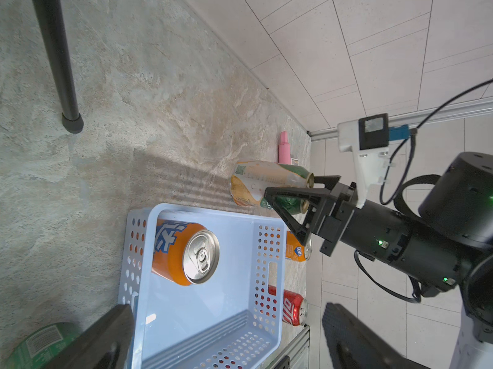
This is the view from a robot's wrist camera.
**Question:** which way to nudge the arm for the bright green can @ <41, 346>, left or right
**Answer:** left

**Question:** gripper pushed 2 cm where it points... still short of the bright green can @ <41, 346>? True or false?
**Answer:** true

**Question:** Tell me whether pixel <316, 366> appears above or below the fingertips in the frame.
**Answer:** below

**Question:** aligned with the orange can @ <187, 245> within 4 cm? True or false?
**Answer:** false

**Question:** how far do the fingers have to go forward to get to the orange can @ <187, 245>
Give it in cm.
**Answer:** 10.1

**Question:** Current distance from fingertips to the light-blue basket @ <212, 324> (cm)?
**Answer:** 35.2

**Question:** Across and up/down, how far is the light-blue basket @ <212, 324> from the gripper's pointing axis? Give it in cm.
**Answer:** left 3.3 and down 29.8

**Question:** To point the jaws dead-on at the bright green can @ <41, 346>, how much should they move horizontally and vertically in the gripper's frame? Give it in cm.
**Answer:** left 16.4 and down 10.5

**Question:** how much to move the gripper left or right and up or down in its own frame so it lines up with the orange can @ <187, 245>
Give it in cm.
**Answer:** left 4.2 and down 4.9

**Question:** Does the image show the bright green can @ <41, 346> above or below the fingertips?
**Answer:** below

